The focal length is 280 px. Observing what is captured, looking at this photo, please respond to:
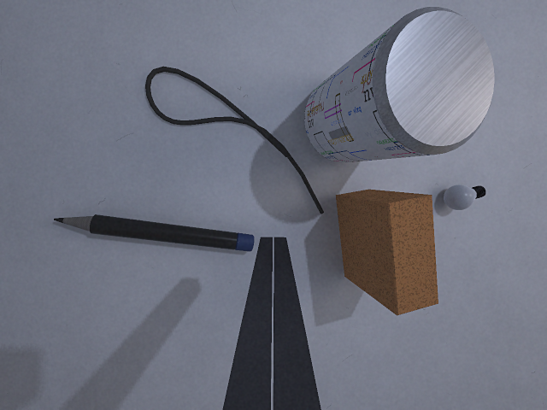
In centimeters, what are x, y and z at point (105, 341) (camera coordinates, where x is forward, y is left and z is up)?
(22.1, 13.5, -10.9)

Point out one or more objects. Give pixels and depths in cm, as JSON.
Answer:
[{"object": "box", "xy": [390, 247], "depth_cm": 18.4}, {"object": "can", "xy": [405, 91], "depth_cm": 13.6}, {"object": "marker", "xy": [161, 231], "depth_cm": 20.8}, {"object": "bulb", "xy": [462, 196], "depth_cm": 25.8}]

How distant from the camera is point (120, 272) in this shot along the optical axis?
218 mm

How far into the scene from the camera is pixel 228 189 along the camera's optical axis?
0.756 feet

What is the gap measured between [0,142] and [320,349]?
1.008 feet

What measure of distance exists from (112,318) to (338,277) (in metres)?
0.20

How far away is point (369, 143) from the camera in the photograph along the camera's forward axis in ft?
0.54

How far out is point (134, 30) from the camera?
203 millimetres

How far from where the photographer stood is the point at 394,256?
0.18 metres

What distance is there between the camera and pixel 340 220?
0.824ft

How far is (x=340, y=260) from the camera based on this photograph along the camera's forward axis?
0.26 meters

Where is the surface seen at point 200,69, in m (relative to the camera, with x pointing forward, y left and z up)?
(0.216, 0.057, 0.106)

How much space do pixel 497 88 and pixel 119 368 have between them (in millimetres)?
440

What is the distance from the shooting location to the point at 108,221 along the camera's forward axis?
20.0 cm

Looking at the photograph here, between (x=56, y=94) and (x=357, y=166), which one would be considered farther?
(x=357, y=166)

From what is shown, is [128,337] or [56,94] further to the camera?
[128,337]

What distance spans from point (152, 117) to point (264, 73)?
96 millimetres
